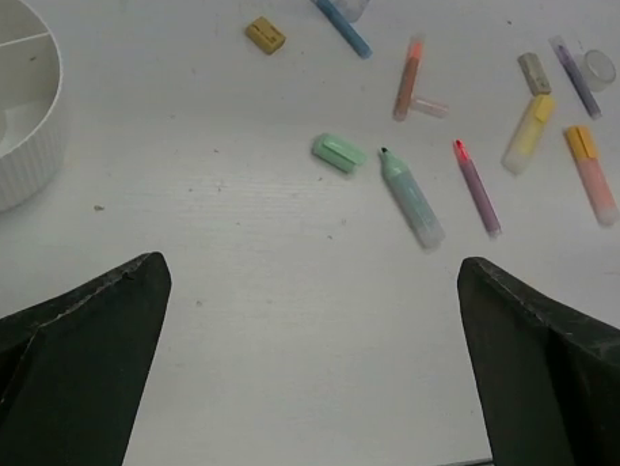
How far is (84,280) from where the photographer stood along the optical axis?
1.282 ft

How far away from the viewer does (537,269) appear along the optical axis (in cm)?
52.0

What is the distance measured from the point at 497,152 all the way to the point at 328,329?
0.904ft

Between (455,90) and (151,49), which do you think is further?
(455,90)

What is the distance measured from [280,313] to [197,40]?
26.3 centimetres

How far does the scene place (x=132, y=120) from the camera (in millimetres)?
444

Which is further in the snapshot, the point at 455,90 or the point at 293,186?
the point at 455,90

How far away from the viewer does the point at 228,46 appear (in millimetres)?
498

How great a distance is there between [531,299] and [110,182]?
1.235ft

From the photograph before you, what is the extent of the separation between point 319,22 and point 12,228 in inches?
13.69

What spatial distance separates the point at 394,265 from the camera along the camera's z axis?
0.472 m

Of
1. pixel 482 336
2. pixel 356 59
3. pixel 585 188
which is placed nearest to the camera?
pixel 482 336

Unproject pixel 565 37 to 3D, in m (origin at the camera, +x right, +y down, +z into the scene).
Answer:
(0.333, -0.254, 0.666)

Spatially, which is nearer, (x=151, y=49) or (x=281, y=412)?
(x=281, y=412)

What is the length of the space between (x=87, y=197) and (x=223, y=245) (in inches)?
4.28

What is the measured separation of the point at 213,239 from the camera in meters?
0.430

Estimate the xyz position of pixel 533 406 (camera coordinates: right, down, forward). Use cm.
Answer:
(4.0, 3.1, 9.5)

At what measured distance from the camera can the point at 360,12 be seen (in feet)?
1.802

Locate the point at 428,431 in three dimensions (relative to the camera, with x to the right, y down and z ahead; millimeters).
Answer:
(95, 158, 430)

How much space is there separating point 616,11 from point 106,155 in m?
0.719

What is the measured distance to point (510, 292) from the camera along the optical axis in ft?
0.360

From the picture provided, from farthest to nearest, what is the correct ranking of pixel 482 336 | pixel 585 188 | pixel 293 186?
pixel 585 188 → pixel 293 186 → pixel 482 336

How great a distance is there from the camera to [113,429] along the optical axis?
11.9cm
